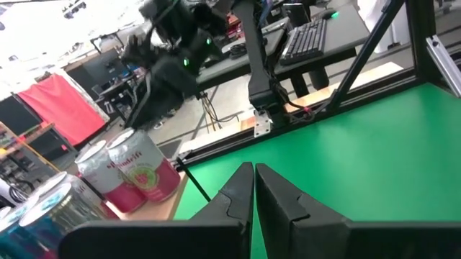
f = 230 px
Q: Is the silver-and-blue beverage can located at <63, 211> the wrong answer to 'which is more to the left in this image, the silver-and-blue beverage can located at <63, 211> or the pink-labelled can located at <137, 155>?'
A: No
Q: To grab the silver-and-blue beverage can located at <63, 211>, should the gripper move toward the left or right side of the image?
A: Left
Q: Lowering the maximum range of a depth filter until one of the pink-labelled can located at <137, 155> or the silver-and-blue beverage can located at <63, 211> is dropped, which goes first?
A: The pink-labelled can
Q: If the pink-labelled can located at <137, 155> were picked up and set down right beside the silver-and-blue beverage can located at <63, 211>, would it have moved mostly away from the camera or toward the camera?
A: Toward the camera
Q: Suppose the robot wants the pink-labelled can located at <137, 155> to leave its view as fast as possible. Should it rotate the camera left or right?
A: Right
